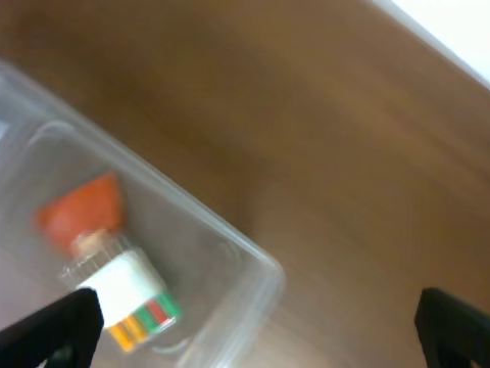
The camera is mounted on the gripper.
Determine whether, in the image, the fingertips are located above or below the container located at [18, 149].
The fingertips appear below the container located at [18, 149] in the image.

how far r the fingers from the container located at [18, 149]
Distance is 14.8in.

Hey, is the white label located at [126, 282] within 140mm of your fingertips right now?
no

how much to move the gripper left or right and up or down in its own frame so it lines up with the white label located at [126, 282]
Shift 5.0in to the left and 6.0in down.

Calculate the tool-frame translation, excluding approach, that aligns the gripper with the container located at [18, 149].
The gripper should go 10.2in to the left and 1.8in down.

